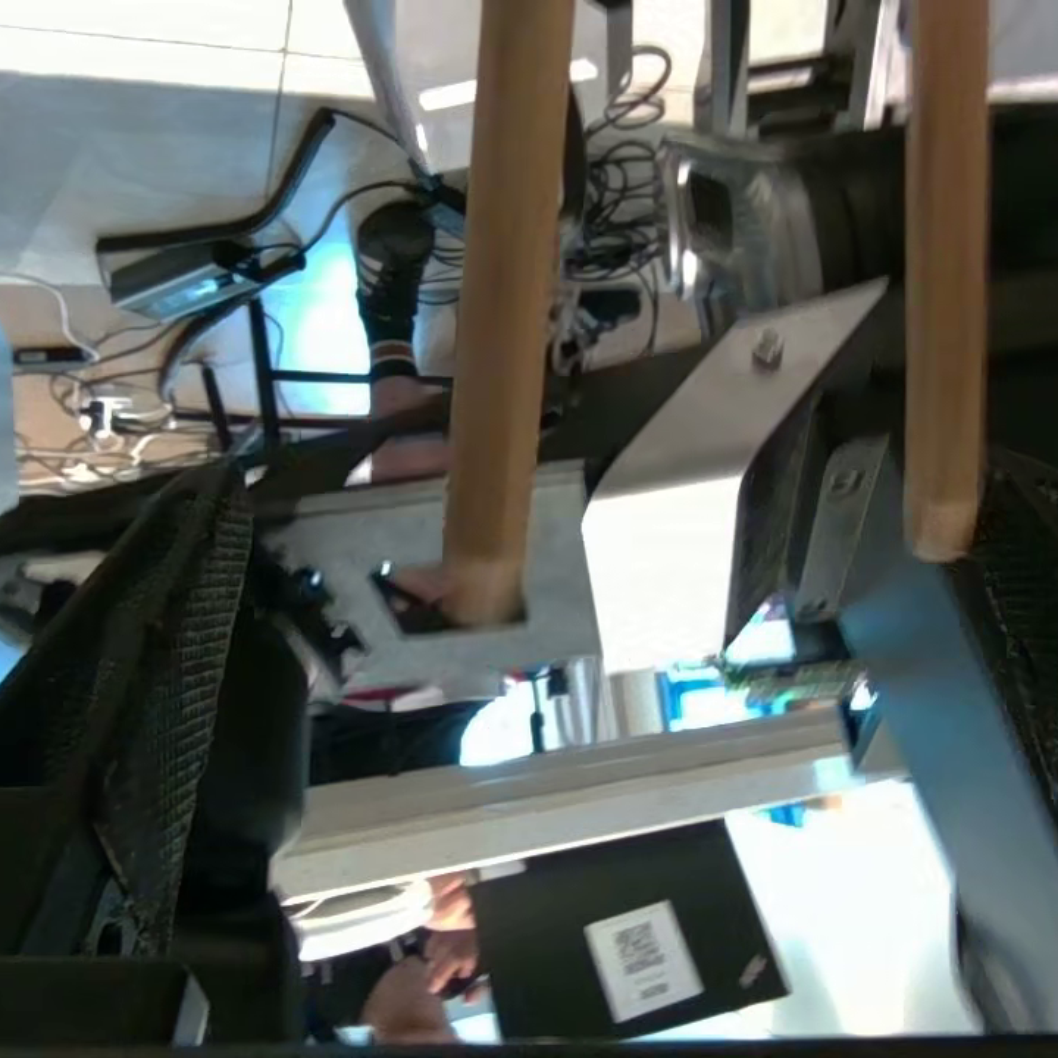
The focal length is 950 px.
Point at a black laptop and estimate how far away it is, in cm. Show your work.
Position in the image: (626, 939)
Endpoints: (488, 971), (753, 905)
Size in the image = √((753 − 488)² + (971 − 905)²) = 273 px
True size ≈ 29.2 cm
Distance from the camera = focal length × true size ÷ size in the image = 950 × 29.2 ÷ 273 = 101.6 cm
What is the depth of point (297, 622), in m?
0.348
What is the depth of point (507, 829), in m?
0.922
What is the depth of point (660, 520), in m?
0.312
